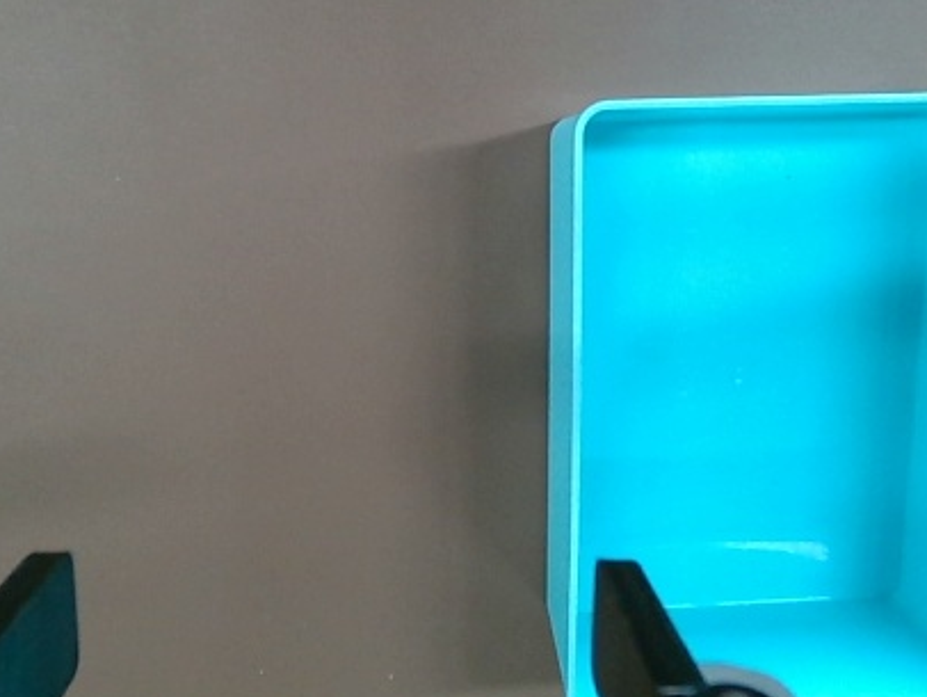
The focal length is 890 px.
**How far forward along the approach axis does the turquoise bin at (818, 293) sit relative to the gripper's fingertips? No need to be exact.**
343 millimetres

**Which way, and how far, should the hand shift sideways to be centered on the turquoise bin? No need to be exact.**
right: 255 millimetres

